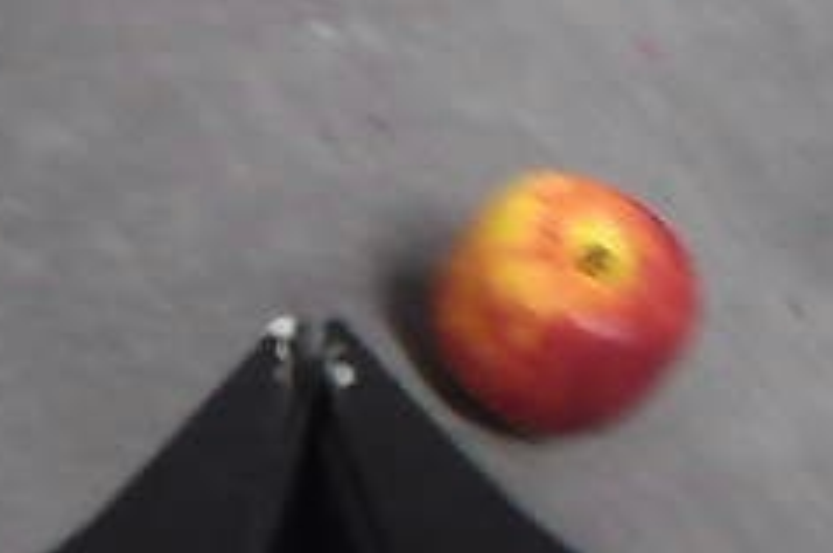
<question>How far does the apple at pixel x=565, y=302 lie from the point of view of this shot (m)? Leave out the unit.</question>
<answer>0.445</answer>
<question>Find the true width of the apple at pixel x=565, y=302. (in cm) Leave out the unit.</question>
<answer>7.0</answer>
